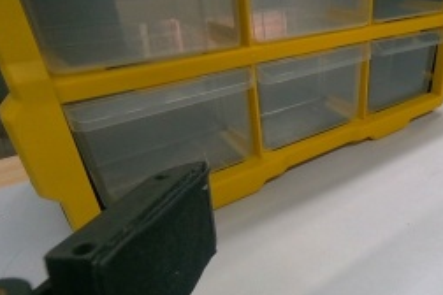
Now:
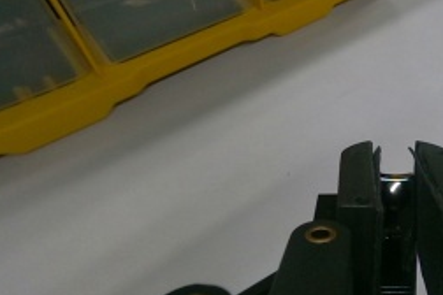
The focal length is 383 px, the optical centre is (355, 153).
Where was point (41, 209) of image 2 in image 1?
[221, 249]
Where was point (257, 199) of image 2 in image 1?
[388, 241]
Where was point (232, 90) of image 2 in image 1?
[348, 173]
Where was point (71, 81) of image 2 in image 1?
[240, 161]
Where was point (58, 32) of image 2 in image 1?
[247, 123]
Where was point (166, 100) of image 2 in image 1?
[299, 180]
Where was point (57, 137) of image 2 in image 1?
[225, 203]
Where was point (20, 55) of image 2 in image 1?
[222, 137]
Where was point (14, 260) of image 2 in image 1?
[208, 283]
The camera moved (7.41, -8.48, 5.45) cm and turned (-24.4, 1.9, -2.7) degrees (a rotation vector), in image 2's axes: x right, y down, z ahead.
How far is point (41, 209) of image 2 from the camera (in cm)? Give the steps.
In image 1: (221, 249)
Lens distortion: small
Without the rotation = (221, 249) rotated by (24.4, -1.9, 2.7) degrees = (207, 77)
Disparity in x = 207 - 41 = 166 px
Pixels from centre = 207 - 355 = -148 px
Depth = (focal length * move right - pixels from centre * move ahead) / disparity = (383 * 7.41 - (-148) * 5.45) / 166 = (2838.03 - (-806.6)) / 166 = 3644.63 / 166 = 22.0 cm
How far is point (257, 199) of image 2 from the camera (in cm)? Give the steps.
In image 1: (388, 241)
Lens distortion: small
Without the rotation = (388, 241) rotated by (24.4, -1.9, 2.7) degrees = (375, 77)
Disparity in y = 77 - 199 = -122 px
Pixels from centre = 77 - 153 = -76 px
Depth = (focal length * move down - pixels from centre * move ahead) / disparity = (383 * (-8.48) - (-76) * 5.45) / (-122) = (-3247.84 - (-414.2)) / (-122) = -2833.64 / (-122) = 23.2 cm
